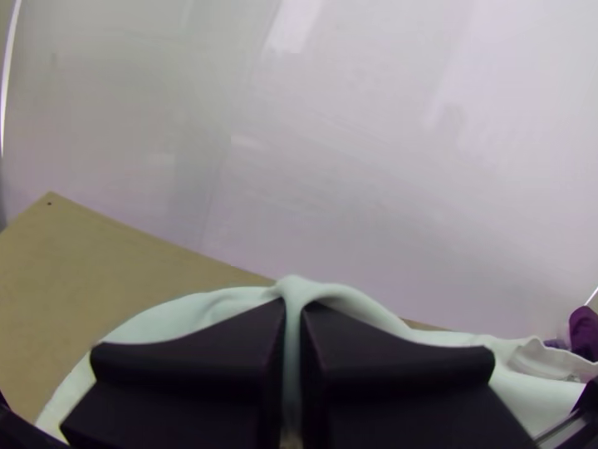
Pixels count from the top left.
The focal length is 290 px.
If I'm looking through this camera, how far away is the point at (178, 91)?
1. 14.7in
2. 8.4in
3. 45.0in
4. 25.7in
1
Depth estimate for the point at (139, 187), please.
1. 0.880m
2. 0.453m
2
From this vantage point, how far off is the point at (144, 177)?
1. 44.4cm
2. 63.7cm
1
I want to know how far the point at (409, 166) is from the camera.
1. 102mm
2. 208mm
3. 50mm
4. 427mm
4
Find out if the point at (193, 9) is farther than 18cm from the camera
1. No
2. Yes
2
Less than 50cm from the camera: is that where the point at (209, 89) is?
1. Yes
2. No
1
